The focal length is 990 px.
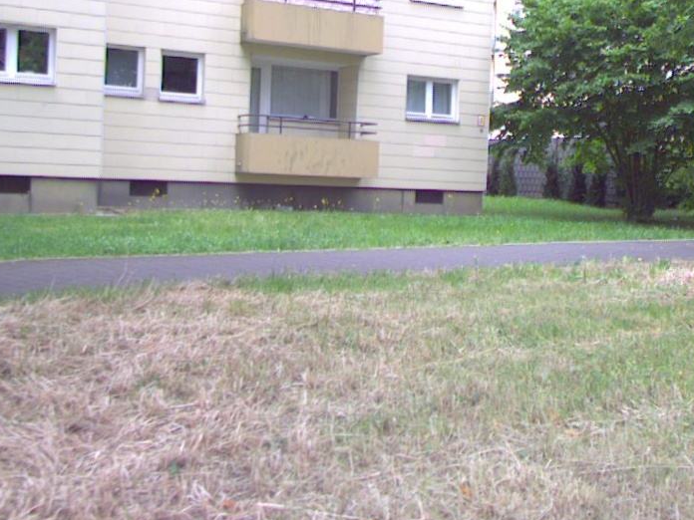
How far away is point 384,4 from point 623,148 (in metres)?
6.59

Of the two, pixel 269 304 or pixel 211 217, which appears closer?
pixel 269 304

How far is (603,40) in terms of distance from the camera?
20.6 m

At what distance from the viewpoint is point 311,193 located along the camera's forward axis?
21.6 m

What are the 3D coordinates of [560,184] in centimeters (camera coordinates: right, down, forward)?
(633, -215, 2937)

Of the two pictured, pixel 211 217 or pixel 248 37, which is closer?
pixel 211 217

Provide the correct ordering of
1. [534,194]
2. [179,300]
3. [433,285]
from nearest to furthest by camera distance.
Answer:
[179,300]
[433,285]
[534,194]

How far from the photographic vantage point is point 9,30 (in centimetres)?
1702

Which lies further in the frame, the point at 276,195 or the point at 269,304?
the point at 276,195

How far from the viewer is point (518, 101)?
23.8 metres

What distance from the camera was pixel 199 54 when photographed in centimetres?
2023

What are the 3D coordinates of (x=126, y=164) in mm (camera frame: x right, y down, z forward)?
(-4389, -1822, 19560)

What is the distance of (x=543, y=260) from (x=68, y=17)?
33.5ft

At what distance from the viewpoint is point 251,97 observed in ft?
71.7

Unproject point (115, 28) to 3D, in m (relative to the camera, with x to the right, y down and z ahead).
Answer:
(-4.57, -4.39, 19.20)

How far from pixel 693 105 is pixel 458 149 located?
18.7 feet

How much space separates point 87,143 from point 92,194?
35.4 inches

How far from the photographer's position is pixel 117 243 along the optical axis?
12014mm

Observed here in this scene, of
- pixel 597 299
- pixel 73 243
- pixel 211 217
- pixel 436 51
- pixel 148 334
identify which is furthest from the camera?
pixel 436 51

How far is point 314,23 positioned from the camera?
20384 mm

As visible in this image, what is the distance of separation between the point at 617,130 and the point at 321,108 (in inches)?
281

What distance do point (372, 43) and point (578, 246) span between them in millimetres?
8392

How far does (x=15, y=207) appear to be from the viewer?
17235mm
